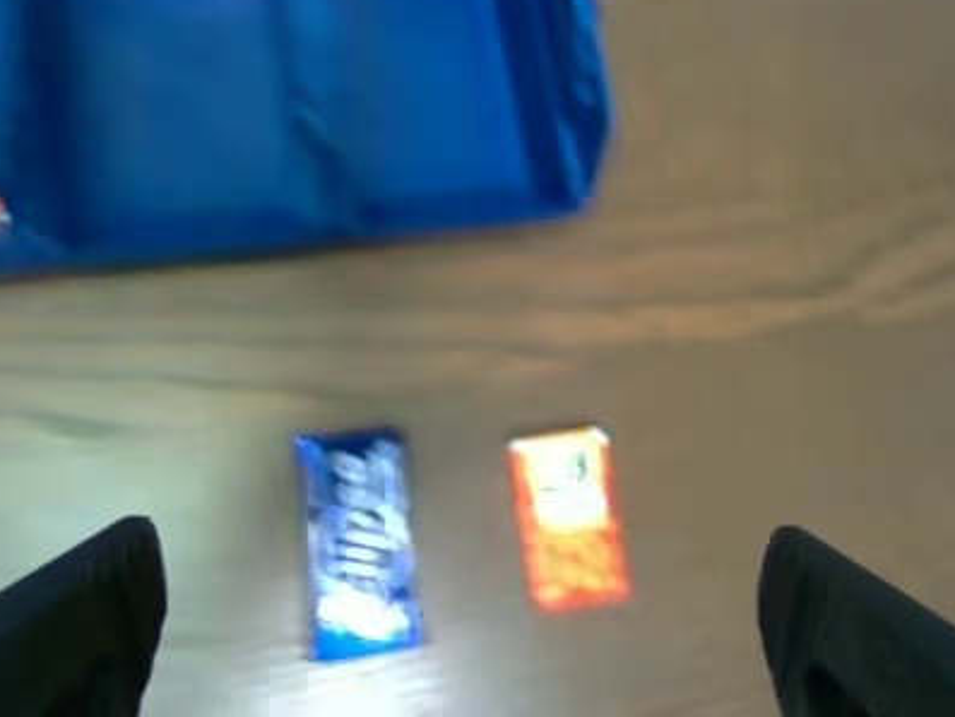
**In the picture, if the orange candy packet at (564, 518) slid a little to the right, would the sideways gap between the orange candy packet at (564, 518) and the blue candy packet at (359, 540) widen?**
Yes

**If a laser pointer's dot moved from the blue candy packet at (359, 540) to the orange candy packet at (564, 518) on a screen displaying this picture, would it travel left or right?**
Right

